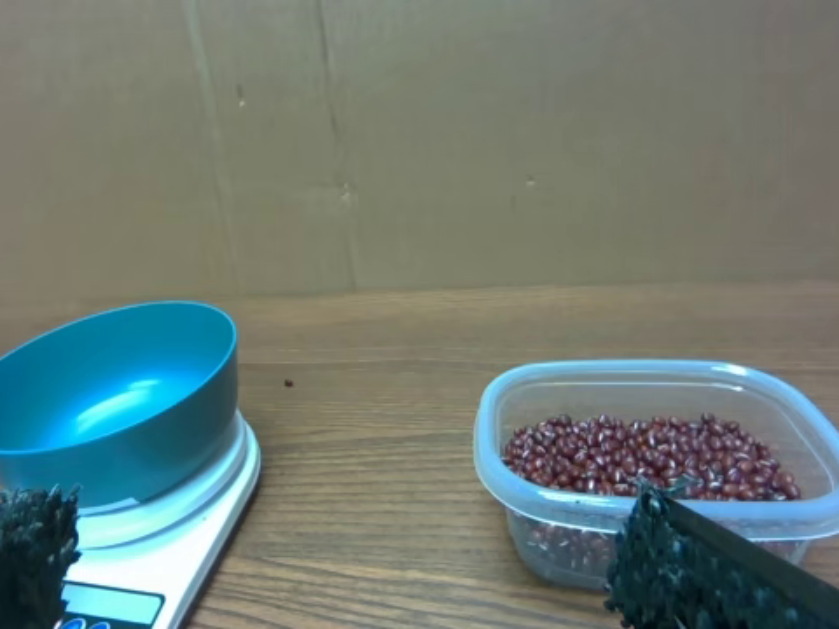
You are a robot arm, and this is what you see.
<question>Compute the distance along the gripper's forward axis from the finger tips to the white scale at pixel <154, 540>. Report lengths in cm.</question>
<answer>16.0 cm</answer>
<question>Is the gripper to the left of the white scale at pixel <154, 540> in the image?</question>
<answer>No</answer>
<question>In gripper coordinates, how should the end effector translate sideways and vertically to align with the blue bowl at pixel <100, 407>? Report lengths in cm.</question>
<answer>Left 18.4 cm, then down 16.0 cm</answer>
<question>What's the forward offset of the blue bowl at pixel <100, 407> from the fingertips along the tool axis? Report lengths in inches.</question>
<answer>10.5 in</answer>
